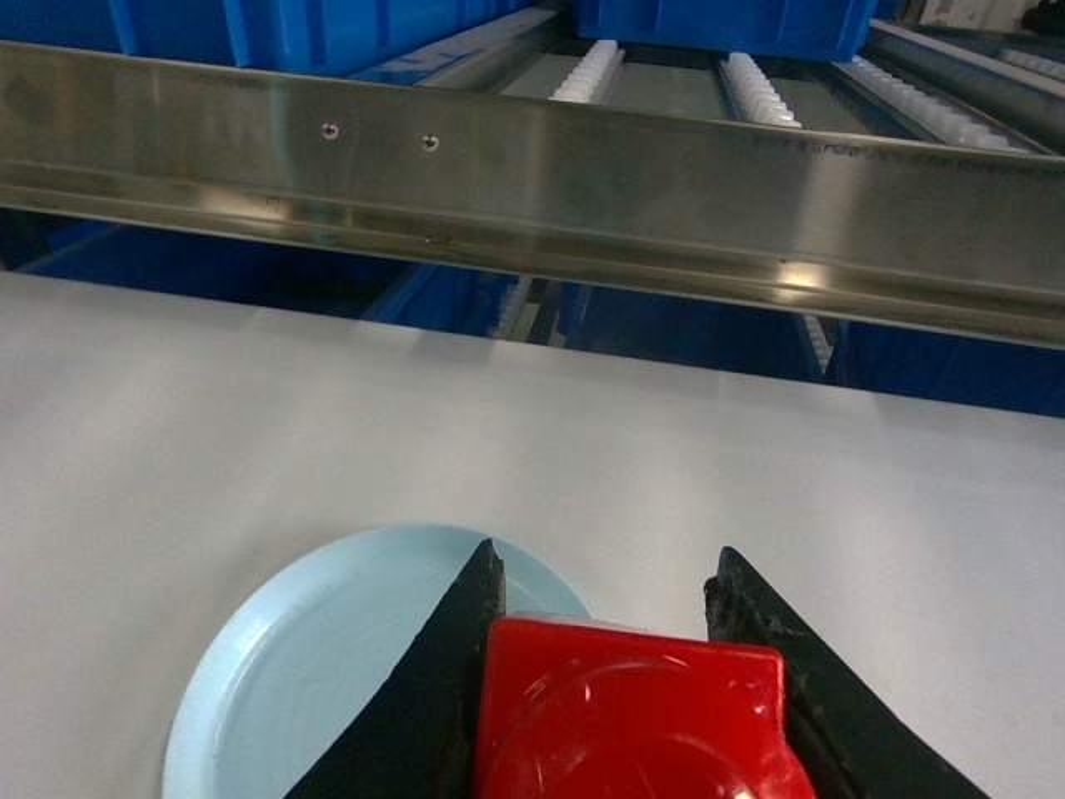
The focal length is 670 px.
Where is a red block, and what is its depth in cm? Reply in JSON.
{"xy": [633, 716], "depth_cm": 6.4}
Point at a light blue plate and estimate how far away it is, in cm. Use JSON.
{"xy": [282, 665], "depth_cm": 29.9}
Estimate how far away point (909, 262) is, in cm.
35.9
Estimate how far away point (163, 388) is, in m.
0.430
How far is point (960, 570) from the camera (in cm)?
36.2
